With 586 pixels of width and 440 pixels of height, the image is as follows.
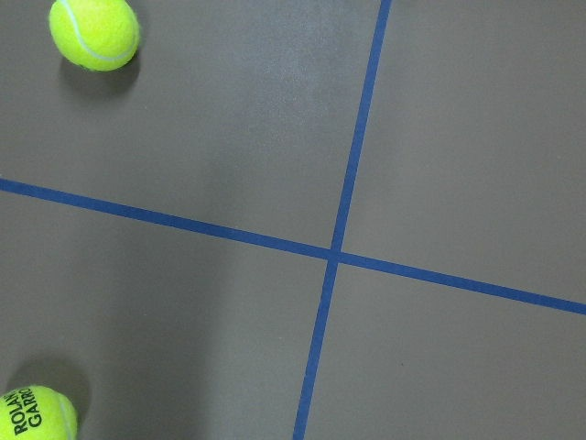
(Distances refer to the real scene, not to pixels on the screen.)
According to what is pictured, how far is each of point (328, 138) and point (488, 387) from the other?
10.79 inches

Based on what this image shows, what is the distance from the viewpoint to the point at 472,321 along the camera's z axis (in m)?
0.396

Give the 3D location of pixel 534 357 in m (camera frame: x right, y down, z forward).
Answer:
(0.229, 0.129, 0.399)

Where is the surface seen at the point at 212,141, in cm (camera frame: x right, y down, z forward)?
(-7.2, -7.1, 38.6)

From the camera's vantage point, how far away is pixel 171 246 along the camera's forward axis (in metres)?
0.375

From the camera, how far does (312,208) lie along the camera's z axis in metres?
0.389

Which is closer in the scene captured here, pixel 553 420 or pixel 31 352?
pixel 31 352

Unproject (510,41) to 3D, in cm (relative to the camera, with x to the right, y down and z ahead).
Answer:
(21.8, -17.7, 42.2)

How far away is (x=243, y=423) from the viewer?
0.368 metres

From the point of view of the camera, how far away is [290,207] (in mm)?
388

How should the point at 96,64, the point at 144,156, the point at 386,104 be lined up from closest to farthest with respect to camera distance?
the point at 96,64 → the point at 144,156 → the point at 386,104

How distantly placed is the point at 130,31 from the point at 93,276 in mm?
208

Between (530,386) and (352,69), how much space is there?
343 mm

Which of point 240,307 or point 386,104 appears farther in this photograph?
point 386,104

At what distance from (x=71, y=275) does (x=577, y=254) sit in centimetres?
46.9

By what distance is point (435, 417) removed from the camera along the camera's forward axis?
0.385m

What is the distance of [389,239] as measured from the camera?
39.4 centimetres

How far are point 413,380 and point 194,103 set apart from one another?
32.2 centimetres

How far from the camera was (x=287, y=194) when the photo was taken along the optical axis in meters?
0.388

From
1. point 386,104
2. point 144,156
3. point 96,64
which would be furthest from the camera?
point 386,104

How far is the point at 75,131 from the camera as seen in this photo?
0.376 m

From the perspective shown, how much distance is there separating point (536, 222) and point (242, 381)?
0.314m

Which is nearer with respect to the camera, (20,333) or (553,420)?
(20,333)
